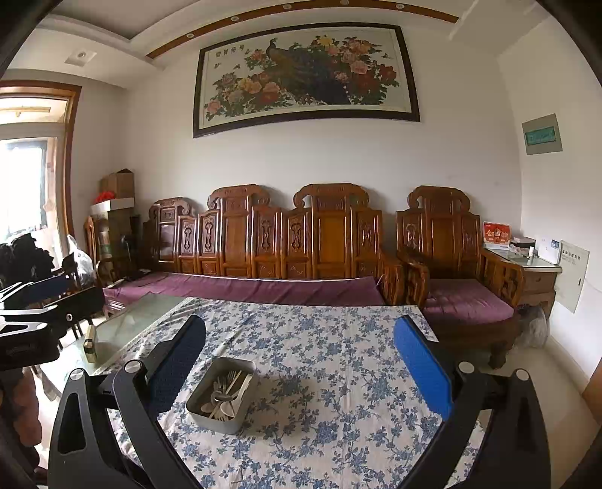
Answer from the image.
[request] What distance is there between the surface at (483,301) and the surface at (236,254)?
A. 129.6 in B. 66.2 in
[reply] B. 66.2 in
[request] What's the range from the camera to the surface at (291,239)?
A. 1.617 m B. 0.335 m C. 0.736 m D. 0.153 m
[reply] A. 1.617 m
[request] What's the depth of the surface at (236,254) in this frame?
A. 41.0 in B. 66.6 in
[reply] B. 66.6 in
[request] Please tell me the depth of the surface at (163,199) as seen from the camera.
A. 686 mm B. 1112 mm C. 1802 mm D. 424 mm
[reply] C. 1802 mm
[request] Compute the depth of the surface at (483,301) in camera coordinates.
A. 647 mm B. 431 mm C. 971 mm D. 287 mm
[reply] C. 971 mm
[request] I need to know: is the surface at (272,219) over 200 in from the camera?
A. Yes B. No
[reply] B. No
